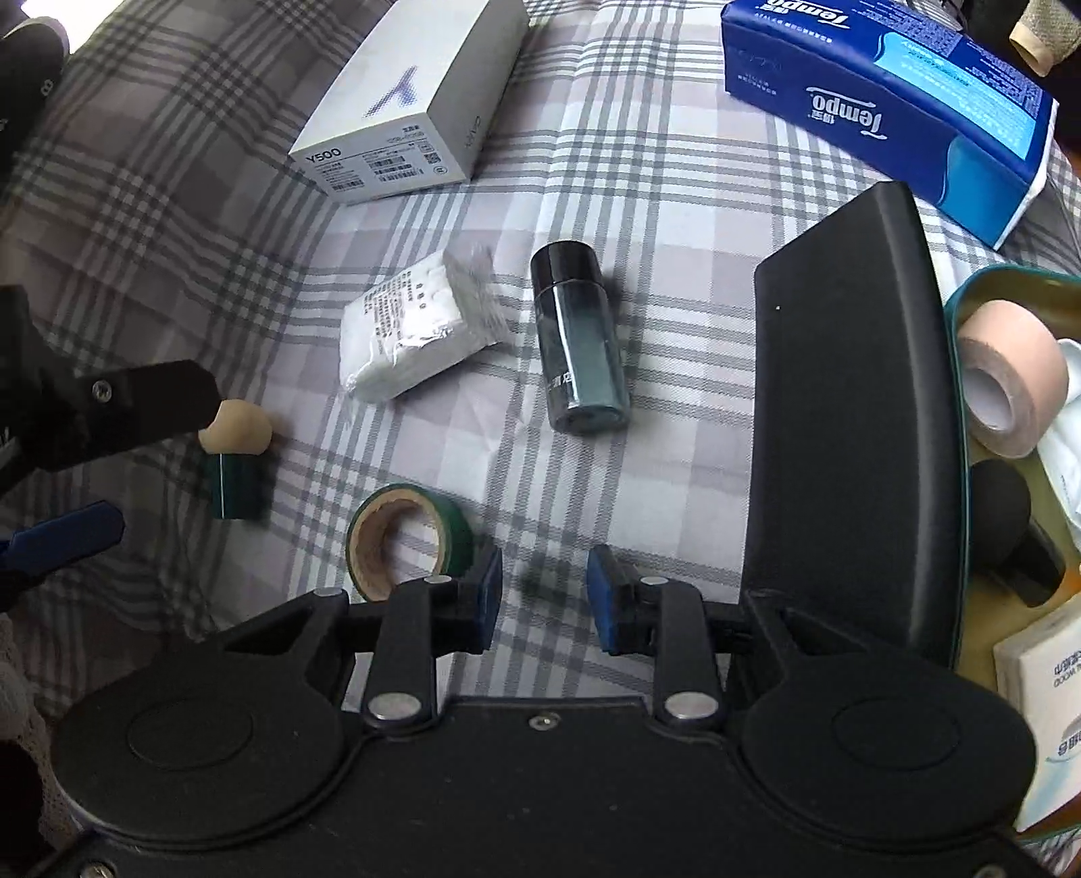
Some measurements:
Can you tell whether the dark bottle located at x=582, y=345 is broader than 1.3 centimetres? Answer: Yep.
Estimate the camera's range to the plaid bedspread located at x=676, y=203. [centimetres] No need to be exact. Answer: Looks like 20 centimetres.
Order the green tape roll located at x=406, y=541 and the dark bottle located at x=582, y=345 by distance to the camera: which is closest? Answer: The dark bottle is closest.
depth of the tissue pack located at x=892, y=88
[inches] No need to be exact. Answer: Around 5 inches.
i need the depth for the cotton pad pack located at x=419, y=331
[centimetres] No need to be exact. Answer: I'd estimate 18 centimetres.
